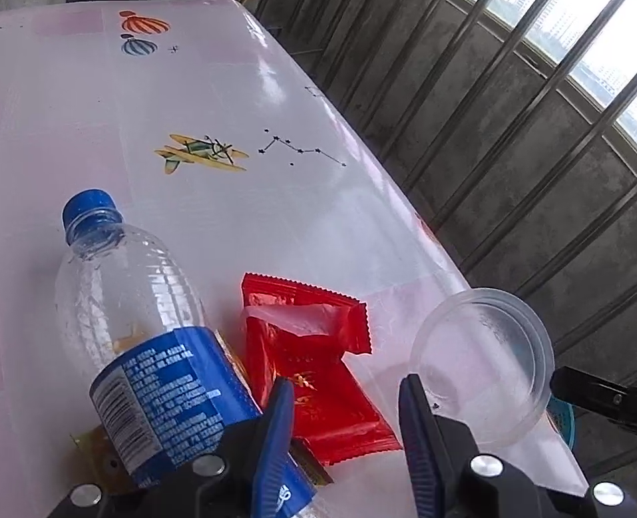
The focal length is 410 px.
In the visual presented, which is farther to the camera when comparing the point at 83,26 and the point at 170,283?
the point at 83,26

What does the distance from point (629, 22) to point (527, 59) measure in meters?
0.290

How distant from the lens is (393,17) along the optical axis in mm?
1113

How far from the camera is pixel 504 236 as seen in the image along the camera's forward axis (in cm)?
93.0

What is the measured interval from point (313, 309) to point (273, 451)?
0.461ft

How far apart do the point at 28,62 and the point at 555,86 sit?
93.1cm

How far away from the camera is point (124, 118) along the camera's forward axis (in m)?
0.291

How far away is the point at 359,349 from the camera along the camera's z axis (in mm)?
217

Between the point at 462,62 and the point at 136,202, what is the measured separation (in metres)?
1.000

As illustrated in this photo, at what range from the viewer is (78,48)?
1.099ft

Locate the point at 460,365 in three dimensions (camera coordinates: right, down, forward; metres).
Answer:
(0.077, 0.057, 0.208)

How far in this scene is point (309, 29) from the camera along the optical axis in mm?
1472

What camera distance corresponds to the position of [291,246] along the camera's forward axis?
0.269 m

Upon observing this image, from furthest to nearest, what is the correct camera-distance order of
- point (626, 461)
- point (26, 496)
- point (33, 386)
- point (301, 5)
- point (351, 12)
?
point (301, 5) > point (351, 12) > point (626, 461) > point (33, 386) > point (26, 496)

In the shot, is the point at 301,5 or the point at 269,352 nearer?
the point at 269,352

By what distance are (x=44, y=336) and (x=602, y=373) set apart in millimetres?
999

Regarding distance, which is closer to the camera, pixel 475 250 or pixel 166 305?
pixel 166 305

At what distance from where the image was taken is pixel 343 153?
364 mm

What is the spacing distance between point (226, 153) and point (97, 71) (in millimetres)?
172

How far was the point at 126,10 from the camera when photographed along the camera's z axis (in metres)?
0.425

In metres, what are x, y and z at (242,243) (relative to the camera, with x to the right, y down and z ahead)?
(-0.048, -0.010, 0.256)

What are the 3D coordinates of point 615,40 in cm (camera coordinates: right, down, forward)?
(58.6, -46.1, 57.8)

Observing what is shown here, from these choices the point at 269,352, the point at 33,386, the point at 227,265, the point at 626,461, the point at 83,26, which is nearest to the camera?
the point at 33,386
